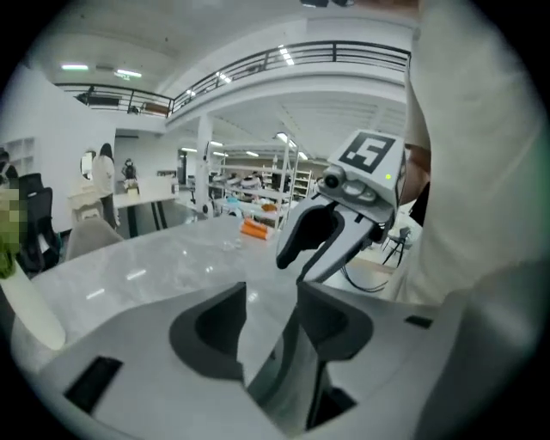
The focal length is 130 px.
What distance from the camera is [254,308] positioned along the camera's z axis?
27.8 centimetres

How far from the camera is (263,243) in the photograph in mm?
587

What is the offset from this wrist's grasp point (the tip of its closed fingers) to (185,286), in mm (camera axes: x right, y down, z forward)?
(-253, 128, 180)

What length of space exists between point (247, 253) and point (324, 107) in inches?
124.61

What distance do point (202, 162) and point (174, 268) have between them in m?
3.045

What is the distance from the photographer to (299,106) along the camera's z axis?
2.264 meters

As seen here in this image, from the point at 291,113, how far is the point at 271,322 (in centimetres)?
364.1

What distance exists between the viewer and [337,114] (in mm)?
2240

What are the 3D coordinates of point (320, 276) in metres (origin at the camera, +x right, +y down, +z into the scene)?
(0.054, 0.066, 0.140)

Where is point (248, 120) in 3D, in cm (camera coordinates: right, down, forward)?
(-76.2, -291.7, 319.9)

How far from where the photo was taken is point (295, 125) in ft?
10.647

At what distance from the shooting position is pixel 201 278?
0.332 meters

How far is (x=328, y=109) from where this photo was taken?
2125mm

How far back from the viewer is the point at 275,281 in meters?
0.376

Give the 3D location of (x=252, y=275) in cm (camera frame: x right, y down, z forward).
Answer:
(-7.1, 17.4, 38.7)

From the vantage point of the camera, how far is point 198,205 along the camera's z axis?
115.55 inches

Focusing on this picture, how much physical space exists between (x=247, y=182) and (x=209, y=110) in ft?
6.318

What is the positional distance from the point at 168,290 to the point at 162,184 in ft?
4.896

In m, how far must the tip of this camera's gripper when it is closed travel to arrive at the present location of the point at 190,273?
0.366

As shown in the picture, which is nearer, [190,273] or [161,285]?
[161,285]
